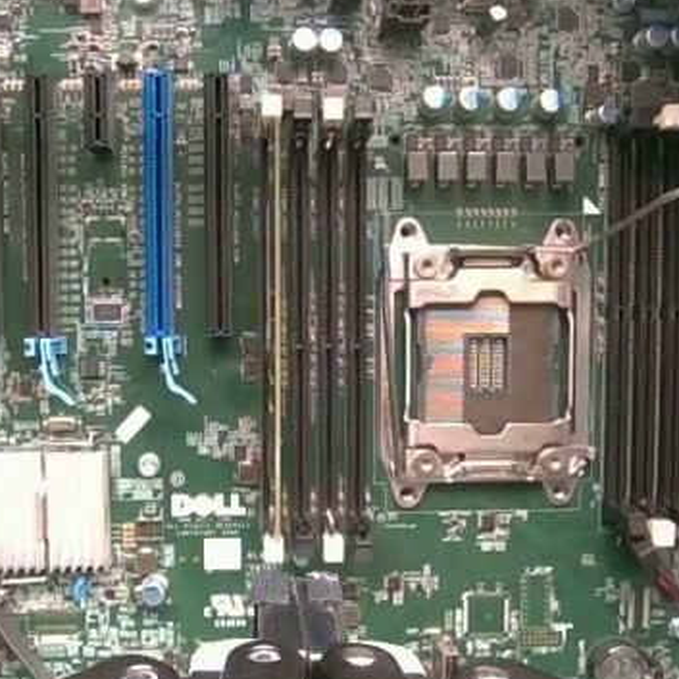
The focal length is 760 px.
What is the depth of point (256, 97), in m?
0.269
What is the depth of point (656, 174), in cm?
27.1
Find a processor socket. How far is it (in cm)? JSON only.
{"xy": [487, 326], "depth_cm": 27.2}
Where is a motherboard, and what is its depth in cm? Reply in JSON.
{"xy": [299, 316], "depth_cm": 27.1}
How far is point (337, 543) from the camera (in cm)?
26.1
